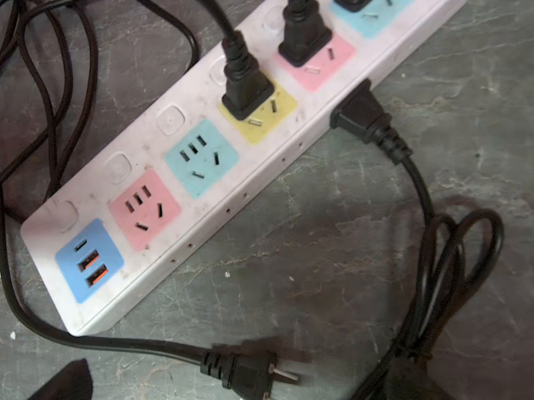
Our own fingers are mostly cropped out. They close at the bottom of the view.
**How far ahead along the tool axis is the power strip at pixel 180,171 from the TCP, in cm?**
9.9 centimetres.

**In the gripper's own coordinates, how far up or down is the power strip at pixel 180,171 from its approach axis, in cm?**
Up 3.0 centimetres.

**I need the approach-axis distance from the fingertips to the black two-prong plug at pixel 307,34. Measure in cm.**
11.7 centimetres.

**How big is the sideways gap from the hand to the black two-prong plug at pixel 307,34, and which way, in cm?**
Right 3.5 centimetres.

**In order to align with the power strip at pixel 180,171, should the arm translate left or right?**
Left.

